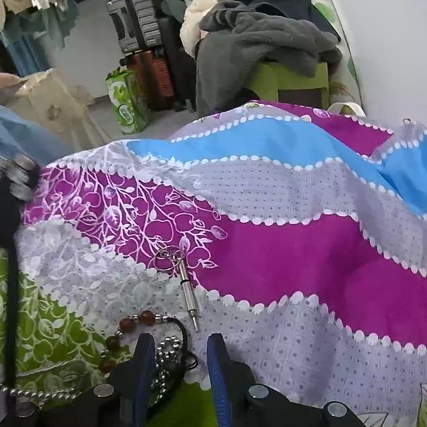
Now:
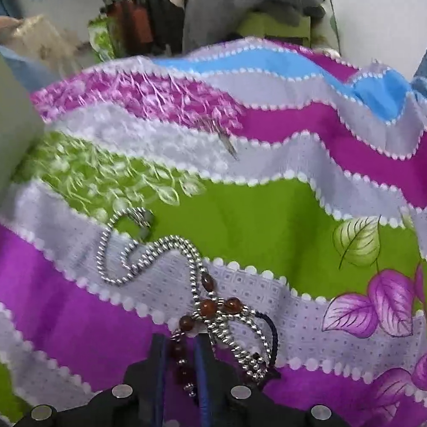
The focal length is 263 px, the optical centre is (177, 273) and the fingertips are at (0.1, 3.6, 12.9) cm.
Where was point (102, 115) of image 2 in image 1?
[52, 238]
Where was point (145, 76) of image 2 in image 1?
[108, 175]
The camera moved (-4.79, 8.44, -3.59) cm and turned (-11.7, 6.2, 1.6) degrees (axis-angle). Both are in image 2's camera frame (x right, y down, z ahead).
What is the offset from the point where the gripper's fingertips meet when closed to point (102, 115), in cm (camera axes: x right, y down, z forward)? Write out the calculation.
In image 1: (52, 238)
Lens distortion: noticeable, but triangulation still works here
With the camera's turn undone = (52, 238) rotated by (11.7, -6.2, -1.6) degrees = (6, 181)
Disparity in x = 6 - 102 = -96 px
Pixels from centre = 6 - 177 = -171 px
Depth = (focal length * move right - pixels from centre * move ahead) / disparity = (263 * (-4.79) - (-171) * (-3.59)) / (-96) = (-1259.77 - 613.89) / (-96) = -1873.66 / (-96) = 19.5 cm
Right of the camera ≈ -6.7 cm
Down from the camera ≈ -14.0 cm
Offset = (right, down, depth) - fingertips = (-6.7, -14.0, 19.5) - (0.1, 3.6, 12.9) = (-6.8, -17.6, 6.6) cm
Between the fingers? no
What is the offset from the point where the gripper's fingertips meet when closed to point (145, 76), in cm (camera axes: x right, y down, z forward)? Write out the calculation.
In image 1: (108, 175)
Lens distortion: noticeable, but triangulation still works here
With the camera's turn undone = (108, 175) rotated by (11.7, -6.2, -1.6) degrees = (63, 105)
Disparity in x = 63 - 145 = -82 px
Pixels from centre = 63 - 177 = -114 px
Depth = (focal length * move right - pixels from centre * move ahead) / disparity = (263 * (-4.79) - (-114) * (-3.59)) / (-82) = (-1259.77 - 409.26) / (-82) = -1669.03 / (-82) = 20.4 cm
Right of the camera ≈ -3.1 cm
Down from the camera ≈ -19.6 cm
Offset = (right, down, depth) - fingertips = (-3.1, -19.6, 20.4) - (0.1, 3.6, 12.9) = (-3.2, -23.2, 7.5) cm
Between the fingers? no
